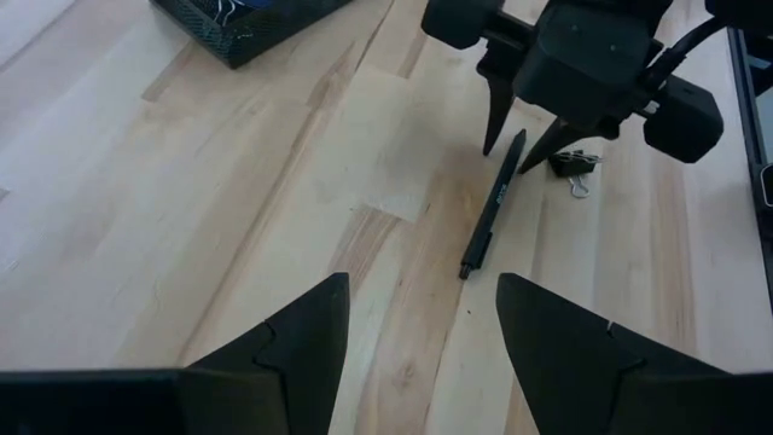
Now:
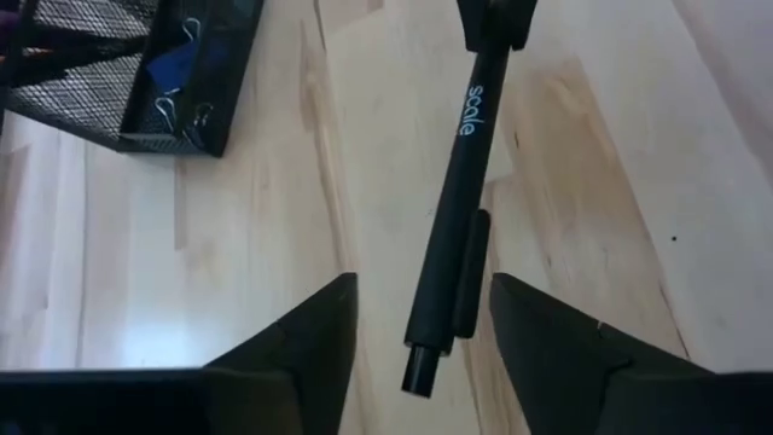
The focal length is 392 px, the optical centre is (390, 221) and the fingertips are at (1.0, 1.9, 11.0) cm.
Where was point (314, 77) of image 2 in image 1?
[337, 78]
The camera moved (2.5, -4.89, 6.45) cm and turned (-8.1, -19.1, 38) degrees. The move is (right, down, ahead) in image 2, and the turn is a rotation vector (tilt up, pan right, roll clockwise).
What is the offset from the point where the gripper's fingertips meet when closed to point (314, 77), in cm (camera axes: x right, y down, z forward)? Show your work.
Same point in image 1: (337, 78)
Lens distortion: small
Without the rotation = (337, 78) rotated by (8.1, 19.1, -38) degrees = (362, 44)
Parallax in x = 362 - 314 = 48 px
Pixels from centre = 362 - 390 = -28 px
Depth = (focal length * move right - pixels from centre * move ahead) / parallax = (392 * 2.5 - (-28) * 6.45) / 48 = (980 - (-180.6)) / 48 = 1160.6 / 48 = 24.2 cm
Right of the camera = (x - centre x) * depth / focal length = (314 - 390) * 24.2 / 392 = -4.7 cm
Down from the camera = (y - centre y) * depth / focal length = (77 - 221) * 24.2 / 392 = -8.9 cm
Offset = (right, down, depth) - fingertips = (-4.7, -8.9, 24.2) - (1.0, 1.9, 11.0) = (-5.7, -10.8, 13.2) cm
Between the fingers? no
